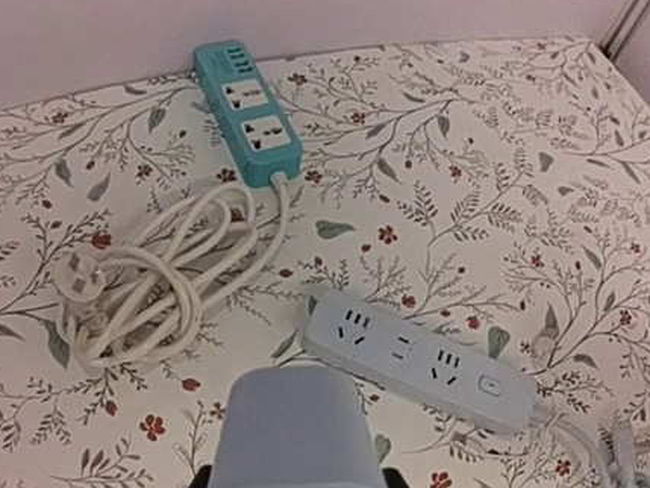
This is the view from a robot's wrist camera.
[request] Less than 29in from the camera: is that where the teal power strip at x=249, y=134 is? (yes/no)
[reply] Yes.
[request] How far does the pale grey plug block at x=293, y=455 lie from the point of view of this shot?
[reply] Roughly 2.7in from the viewpoint.
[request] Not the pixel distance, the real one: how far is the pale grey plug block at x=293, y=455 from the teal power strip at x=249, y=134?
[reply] Best guess: 14.6in.
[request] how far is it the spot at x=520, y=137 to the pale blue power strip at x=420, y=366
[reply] It comes to 12.0in.
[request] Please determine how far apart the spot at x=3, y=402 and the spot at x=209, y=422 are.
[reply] roughly 5.8in
